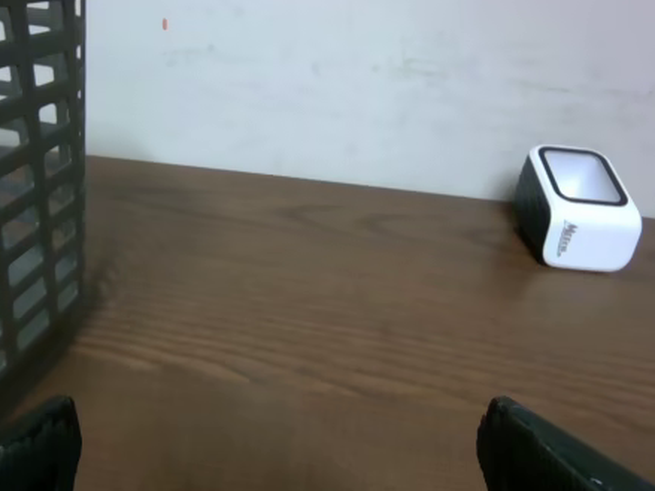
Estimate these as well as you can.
### Between point <229, 370> and point <234, 169>, which is nearer the lens?
point <229, 370>

### Compute the depth of point <554, 294> in camera coordinates.
about 45.6 centimetres

### Which has the larger distance to the camera, point <214, 15> or point <500, 478>?
point <214, 15>

### How far does point <443, 129> sit from point <554, 294>?
about 22.8 centimetres

